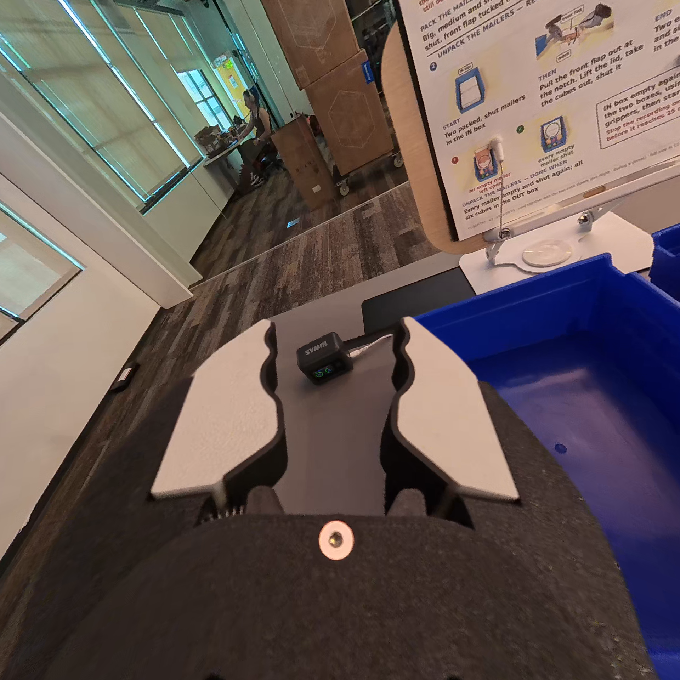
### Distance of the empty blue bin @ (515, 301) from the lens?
32.4 cm from the camera.

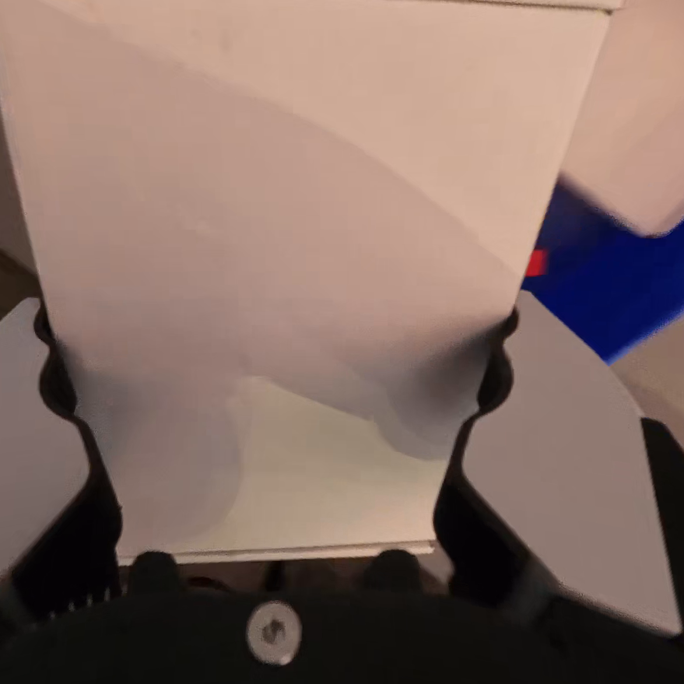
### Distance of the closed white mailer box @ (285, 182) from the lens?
8.5 cm from the camera.

